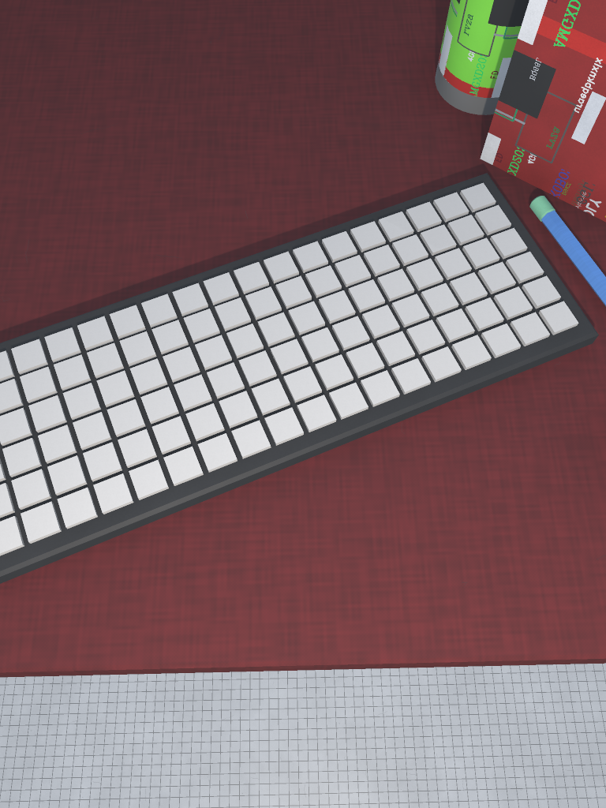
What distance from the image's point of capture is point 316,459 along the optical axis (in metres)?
0.40

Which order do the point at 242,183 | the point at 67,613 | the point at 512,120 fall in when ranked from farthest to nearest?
1. the point at 242,183
2. the point at 512,120
3. the point at 67,613

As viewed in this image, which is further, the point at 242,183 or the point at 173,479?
the point at 242,183

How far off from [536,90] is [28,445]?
0.35 metres

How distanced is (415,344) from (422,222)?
85 millimetres

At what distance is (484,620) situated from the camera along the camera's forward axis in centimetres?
36.9

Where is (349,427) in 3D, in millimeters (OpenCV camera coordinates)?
(25, 13, 397)

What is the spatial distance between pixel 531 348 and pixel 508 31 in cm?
19.9

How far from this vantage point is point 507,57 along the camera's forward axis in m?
0.47

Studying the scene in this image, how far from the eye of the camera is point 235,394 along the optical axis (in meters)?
0.40

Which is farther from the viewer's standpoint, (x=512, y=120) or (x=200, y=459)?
(x=512, y=120)

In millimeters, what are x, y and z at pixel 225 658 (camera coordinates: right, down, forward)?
(-38, 124, 360)

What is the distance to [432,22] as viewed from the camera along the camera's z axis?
0.55 metres

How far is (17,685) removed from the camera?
979 millimetres

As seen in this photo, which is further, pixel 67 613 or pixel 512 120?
pixel 512 120

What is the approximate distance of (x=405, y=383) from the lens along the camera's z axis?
1.327ft

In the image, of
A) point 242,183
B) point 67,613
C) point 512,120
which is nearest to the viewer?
point 67,613

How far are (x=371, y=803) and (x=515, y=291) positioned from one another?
2.466 ft

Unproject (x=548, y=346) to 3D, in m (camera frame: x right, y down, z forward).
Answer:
(0.139, -0.032, 0.418)

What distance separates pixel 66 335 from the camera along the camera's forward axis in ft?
1.36

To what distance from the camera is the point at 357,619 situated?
14.50 inches

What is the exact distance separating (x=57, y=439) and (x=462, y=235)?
0.861ft

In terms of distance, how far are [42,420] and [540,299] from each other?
0.29 m
